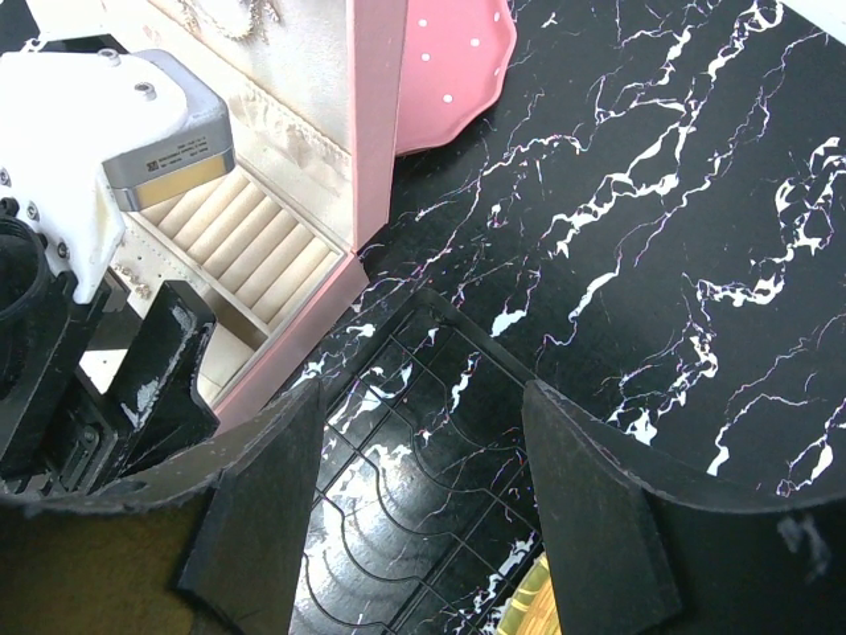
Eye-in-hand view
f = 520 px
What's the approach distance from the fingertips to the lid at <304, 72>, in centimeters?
13.8 cm
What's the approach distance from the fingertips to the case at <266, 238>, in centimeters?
16.1 cm
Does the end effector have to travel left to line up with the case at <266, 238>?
yep
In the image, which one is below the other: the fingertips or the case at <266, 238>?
the fingertips
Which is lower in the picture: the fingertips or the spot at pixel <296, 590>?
the spot at pixel <296, 590>
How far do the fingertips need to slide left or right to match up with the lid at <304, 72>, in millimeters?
left: 49 mm
